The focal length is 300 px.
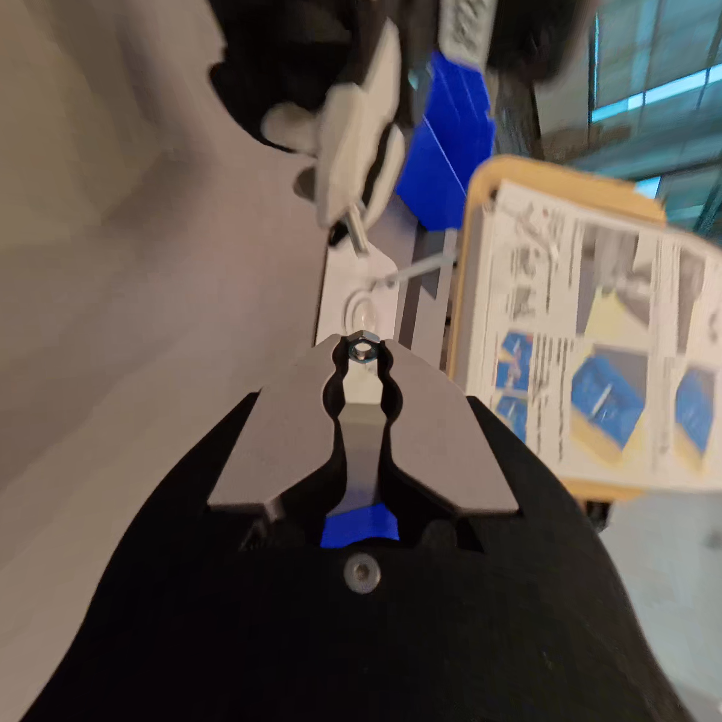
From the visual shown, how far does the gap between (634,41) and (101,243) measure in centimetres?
653.5

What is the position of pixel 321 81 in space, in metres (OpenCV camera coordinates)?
(-0.018, -0.130, 0.140)

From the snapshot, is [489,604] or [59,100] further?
[59,100]

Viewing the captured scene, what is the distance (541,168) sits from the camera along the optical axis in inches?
12.72

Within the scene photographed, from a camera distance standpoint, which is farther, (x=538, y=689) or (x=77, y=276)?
(x=77, y=276)

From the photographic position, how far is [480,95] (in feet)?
1.649

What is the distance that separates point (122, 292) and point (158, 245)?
0.045 m

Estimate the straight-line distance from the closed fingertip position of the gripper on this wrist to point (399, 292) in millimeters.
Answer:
385

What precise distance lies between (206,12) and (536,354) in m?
0.411

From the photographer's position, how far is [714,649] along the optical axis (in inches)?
109.77

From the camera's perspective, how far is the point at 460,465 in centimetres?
7.3

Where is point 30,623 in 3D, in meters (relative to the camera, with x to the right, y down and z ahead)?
(-0.198, 0.157, 0.181)

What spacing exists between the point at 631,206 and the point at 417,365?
396 mm

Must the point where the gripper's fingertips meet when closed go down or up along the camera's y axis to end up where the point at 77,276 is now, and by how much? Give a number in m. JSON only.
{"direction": "up", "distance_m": 0.046}

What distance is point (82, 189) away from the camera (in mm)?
191

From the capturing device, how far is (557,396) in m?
0.302

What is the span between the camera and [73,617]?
7.73 inches

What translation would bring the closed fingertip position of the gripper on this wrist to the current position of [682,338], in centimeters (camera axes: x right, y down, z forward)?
(35.5, -1.7, 19.0)

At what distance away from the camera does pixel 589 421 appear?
0.304 m

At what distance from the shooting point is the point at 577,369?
30.8 cm

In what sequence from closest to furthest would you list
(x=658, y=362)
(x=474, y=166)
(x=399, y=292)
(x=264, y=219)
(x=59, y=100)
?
(x=59, y=100)
(x=264, y=219)
(x=658, y=362)
(x=399, y=292)
(x=474, y=166)

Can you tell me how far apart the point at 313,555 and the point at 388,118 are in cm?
19.4

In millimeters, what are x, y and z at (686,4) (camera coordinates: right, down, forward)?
(3735, -4093, 3476)

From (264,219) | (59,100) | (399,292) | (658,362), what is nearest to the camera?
(59,100)

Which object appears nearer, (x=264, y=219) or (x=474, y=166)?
(x=264, y=219)

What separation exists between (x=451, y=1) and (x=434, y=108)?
1.474 feet

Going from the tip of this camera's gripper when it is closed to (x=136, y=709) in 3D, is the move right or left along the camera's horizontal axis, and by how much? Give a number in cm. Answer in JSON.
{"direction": "left", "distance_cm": 2.9}
